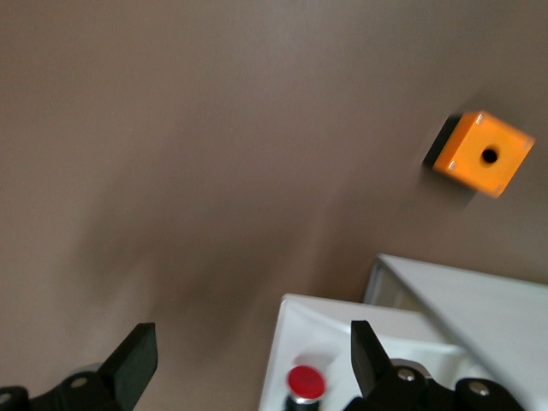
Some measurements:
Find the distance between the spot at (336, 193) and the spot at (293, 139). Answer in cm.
9.6 cm.
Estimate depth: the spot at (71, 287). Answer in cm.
47.7 cm.
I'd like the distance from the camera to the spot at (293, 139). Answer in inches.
17.2 in.
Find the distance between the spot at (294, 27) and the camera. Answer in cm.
40.4 cm.
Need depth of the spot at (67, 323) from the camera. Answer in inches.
19.3 in.
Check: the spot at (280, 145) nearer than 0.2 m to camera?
No.
